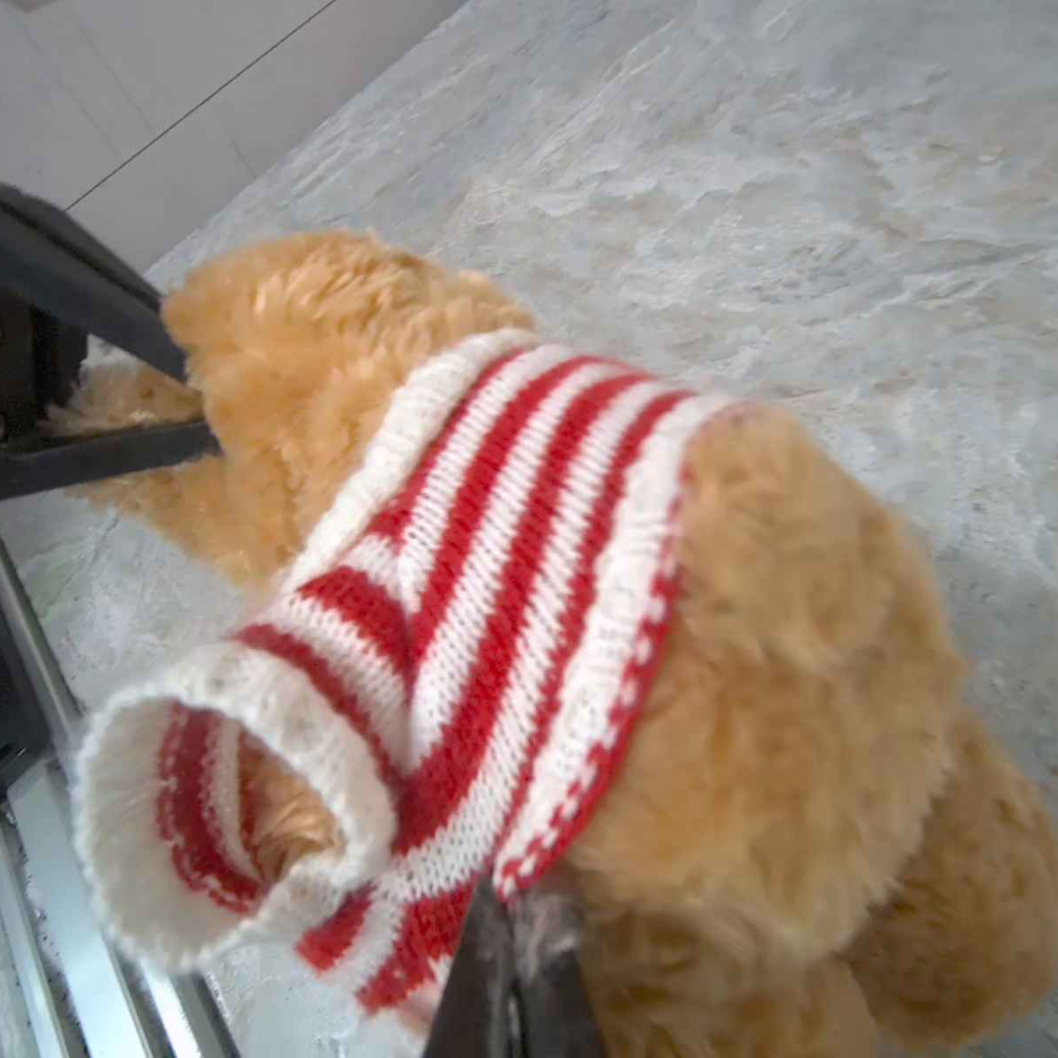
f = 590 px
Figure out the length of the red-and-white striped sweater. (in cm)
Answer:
11.6 cm
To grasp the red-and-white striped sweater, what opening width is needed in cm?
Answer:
6.0 cm
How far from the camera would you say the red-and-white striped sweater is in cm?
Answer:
8.6 cm
